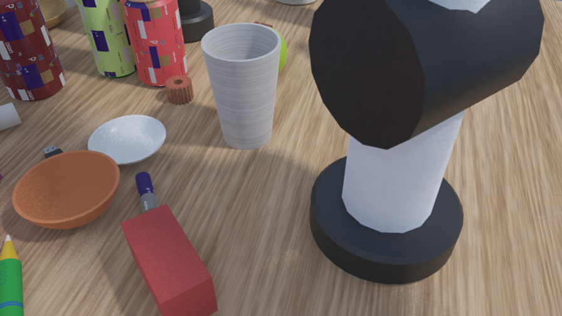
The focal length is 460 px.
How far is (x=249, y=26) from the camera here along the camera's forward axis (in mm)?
451

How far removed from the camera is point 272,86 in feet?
1.441

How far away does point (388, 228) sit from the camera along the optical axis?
1.162 ft

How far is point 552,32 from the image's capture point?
0.674m

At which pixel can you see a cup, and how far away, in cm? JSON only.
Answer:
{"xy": [243, 80], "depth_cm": 41.3}

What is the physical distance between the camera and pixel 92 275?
37.0 centimetres

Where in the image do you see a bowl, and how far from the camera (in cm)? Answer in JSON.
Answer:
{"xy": [67, 189], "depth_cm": 43.4}

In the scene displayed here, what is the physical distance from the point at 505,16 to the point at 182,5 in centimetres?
47.4

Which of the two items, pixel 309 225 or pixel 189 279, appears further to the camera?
pixel 309 225

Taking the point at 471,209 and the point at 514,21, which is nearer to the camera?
the point at 514,21

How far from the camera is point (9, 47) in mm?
494

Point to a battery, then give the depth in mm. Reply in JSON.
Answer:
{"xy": [146, 191], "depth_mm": 419}

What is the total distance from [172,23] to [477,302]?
41.8cm

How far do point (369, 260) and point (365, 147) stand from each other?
89mm

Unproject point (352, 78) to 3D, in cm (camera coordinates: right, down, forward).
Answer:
(4.3, -4.8, 27.3)

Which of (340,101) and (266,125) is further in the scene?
(266,125)

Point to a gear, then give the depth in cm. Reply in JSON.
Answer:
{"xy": [179, 89], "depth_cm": 52.9}

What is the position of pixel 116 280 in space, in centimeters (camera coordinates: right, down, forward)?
(-13.2, 9.9, 36.6)

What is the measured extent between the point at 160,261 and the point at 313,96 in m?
0.300

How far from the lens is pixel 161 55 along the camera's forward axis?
53.4cm

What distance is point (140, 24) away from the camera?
1.663 ft
